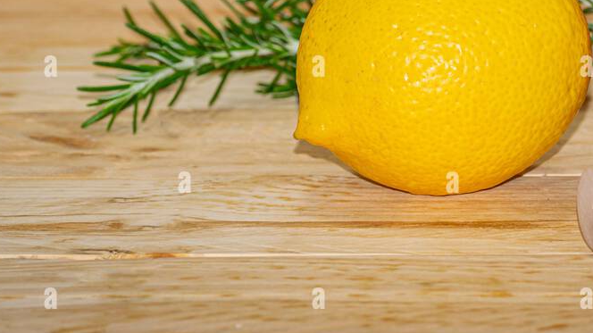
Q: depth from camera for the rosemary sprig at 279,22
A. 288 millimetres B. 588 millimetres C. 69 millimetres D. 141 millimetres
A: B.
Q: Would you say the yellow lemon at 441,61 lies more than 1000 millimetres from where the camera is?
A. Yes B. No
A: B.
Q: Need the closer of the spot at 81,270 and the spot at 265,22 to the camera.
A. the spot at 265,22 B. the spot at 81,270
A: B.
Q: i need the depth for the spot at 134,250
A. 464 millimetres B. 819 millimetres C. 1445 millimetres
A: A.
